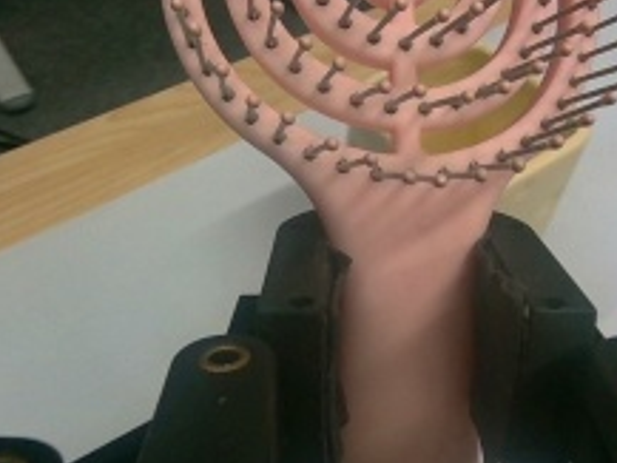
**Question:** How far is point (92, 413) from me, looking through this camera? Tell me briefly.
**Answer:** The distance between the lens and point (92, 413) is 290 millimeters.

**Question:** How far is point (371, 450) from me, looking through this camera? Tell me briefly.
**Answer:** The distance between the lens and point (371, 450) is 94 millimeters.

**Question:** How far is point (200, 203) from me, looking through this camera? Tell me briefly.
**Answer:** The distance between the lens and point (200, 203) is 373 millimeters.

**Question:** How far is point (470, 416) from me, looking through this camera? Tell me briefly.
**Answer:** The distance between the lens and point (470, 416) is 94 millimeters.

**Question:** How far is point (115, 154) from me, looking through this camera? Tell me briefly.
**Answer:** The distance between the lens and point (115, 154) is 426 millimeters.

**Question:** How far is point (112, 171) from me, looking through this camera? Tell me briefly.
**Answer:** The distance between the lens and point (112, 171) is 415 millimeters.

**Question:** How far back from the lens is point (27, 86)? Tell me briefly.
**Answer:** Point (27, 86) sits 1376 millimeters from the camera.

